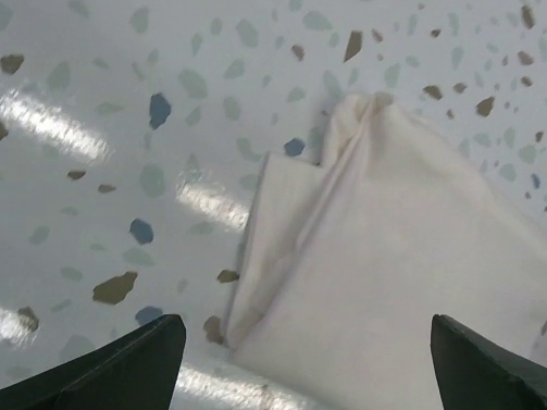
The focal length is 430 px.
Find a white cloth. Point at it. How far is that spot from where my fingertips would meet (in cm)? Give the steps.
Where the fingertips would meet: at (305, 324), depth ≈ 14.8 cm
White cloth: at (385, 237), depth ≈ 32.7 cm
Ahead = object depth - fingertip depth = 32.7 - 14.8 = 17.9 cm
Right of the fingertips ≈ 5.2 cm
Down from the fingertips ≈ -3.8 cm
Total distance = √(ahead² + right² + down²) = √(17.9² + 5.2² + (-3.8)²) = 19.0 cm
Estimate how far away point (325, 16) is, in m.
0.299
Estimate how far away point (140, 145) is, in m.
0.250
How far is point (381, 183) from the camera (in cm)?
32.0
